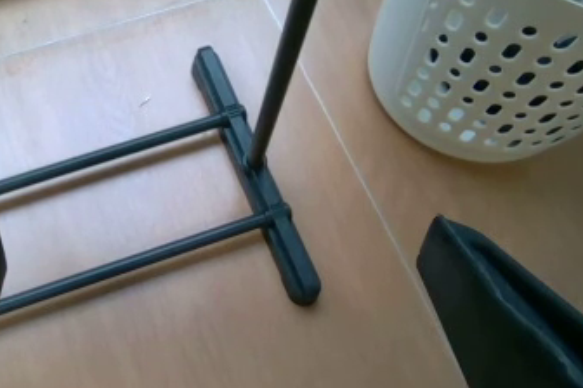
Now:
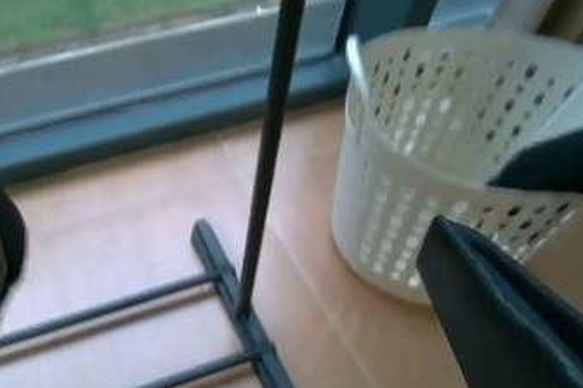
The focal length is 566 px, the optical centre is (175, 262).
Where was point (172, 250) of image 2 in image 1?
[168, 83]
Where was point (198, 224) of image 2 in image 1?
[202, 52]
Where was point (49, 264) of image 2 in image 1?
[15, 97]
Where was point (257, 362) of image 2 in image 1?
[268, 229]
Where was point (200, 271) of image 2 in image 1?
[203, 112]
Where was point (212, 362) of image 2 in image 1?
[216, 229]
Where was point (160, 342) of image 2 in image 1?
[153, 201]
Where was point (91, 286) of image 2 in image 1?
[68, 129]
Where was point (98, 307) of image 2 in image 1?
[76, 157]
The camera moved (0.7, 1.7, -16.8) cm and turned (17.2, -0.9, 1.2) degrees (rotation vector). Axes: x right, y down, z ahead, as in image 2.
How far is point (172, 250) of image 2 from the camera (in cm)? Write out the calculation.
Same point in image 1: (168, 83)
Lens distortion: small
Corrected for the turn = (168, 83) rotated by (-17.2, 0.9, -1.2) degrees = (175, 259)
Disparity in y = 259 - 250 = 9 px, too small to triangulate
Estimated depth ~ 103.2 cm
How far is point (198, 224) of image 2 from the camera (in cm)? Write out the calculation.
Same point in image 1: (202, 52)
Lens distortion: small
Corrected for the turn = (202, 52) rotated by (-17.2, 0.9, -1.2) degrees = (207, 230)
Disparity in x = 207 - 198 = 9 px, too small to triangulate
Estimated depth ~ 102.8 cm
